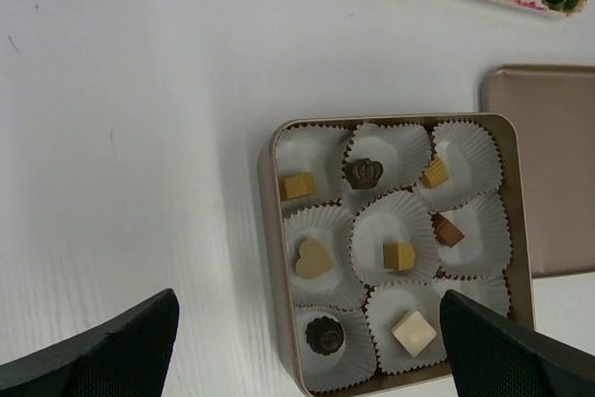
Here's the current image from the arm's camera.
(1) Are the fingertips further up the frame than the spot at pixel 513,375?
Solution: Yes
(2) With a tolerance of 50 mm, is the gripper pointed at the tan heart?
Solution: No
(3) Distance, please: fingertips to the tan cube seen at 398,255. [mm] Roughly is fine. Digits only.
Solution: 183
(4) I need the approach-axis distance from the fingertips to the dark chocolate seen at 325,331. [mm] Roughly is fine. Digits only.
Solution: 75
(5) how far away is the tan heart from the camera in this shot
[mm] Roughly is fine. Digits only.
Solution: 314
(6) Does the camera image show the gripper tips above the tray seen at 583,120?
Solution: No
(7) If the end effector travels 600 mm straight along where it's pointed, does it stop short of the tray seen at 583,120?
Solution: No
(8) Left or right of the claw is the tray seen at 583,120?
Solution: right
